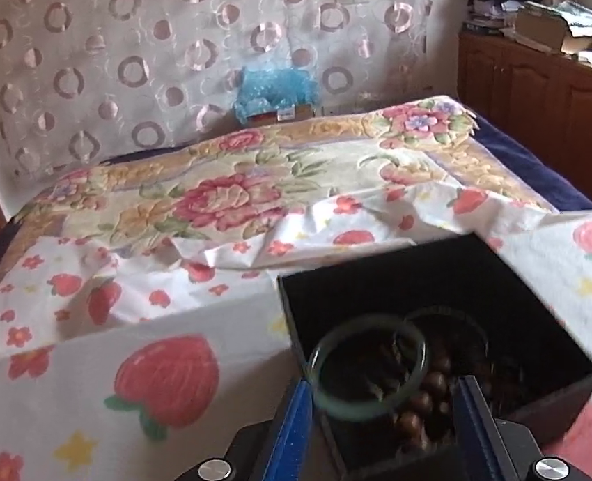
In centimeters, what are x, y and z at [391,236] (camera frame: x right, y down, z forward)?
(18.4, -0.8, 82.1)

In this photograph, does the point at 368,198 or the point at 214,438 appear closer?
the point at 214,438

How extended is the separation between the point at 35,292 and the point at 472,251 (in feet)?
2.693

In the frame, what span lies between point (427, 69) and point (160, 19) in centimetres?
133.0

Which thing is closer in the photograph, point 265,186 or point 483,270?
point 483,270

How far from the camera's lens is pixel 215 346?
0.281m

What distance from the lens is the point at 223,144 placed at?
1314 mm

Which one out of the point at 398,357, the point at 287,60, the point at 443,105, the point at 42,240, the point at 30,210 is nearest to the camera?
the point at 398,357

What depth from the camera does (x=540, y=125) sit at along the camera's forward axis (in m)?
1.557

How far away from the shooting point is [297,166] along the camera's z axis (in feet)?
3.792

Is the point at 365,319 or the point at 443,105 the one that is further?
the point at 443,105

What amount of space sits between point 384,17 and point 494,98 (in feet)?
2.180

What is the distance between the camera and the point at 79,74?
1697 millimetres

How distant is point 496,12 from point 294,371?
2.103 m

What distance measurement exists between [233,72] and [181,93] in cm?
25.8

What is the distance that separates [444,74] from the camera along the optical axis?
6.752ft

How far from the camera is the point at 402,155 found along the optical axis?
114.4cm

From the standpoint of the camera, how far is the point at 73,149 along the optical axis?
1862 mm

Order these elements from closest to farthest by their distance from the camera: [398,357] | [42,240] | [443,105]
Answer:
[398,357], [42,240], [443,105]

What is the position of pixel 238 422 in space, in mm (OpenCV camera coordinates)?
(-36, 102, 228)

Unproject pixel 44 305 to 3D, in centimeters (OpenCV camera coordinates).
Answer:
(-49.5, 10.9, 72.1)

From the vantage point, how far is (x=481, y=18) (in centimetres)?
181.9

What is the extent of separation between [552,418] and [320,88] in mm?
2021
